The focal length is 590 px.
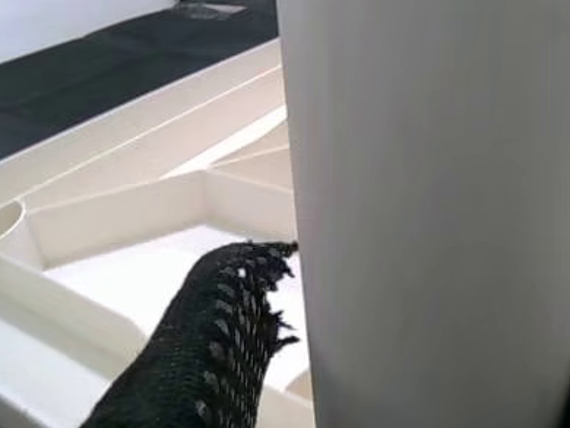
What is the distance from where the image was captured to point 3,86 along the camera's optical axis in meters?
0.611

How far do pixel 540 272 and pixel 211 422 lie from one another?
0.037 metres

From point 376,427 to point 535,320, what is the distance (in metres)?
0.024

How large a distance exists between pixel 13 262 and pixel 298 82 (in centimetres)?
24.6

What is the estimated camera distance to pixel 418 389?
64 millimetres

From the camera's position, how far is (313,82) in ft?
0.201

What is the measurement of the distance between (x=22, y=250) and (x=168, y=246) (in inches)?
2.74

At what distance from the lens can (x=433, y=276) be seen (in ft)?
0.192

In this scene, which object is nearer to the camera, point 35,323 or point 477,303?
point 477,303

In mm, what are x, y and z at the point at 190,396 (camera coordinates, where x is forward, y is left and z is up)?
(62, 10, -19)

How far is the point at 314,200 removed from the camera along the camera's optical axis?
66 millimetres

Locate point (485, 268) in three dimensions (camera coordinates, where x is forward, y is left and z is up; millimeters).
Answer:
(57, -20, -5)

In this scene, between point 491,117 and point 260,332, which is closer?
point 491,117

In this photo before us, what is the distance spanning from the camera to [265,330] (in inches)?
3.33

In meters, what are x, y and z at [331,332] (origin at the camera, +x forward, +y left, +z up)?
(0.070, -0.006, -0.014)

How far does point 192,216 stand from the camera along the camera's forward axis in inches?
13.26

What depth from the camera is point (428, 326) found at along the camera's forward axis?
0.198ft

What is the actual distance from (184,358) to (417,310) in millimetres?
26

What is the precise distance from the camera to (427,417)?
6.5cm

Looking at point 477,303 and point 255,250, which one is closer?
point 477,303

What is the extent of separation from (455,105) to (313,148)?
1.6 centimetres

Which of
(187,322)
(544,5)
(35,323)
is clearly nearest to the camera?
(544,5)

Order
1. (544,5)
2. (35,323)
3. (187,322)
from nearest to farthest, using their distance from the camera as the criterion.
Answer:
1. (544,5)
2. (187,322)
3. (35,323)
